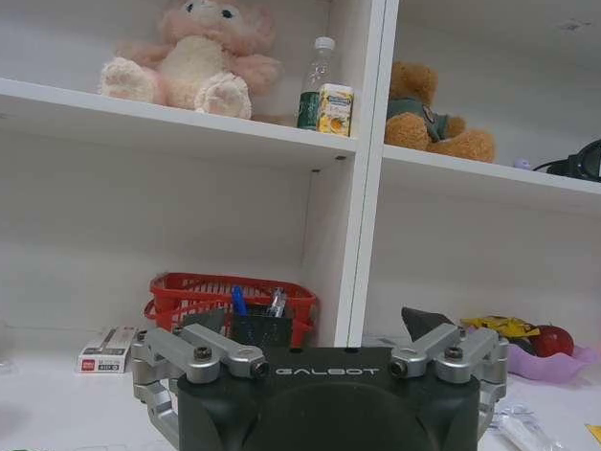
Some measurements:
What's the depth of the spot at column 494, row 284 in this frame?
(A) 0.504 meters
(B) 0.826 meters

(B) 0.826 meters

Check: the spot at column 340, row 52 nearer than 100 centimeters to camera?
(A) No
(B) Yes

(B) Yes

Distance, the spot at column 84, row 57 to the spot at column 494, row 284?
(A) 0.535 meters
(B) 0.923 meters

(B) 0.923 meters

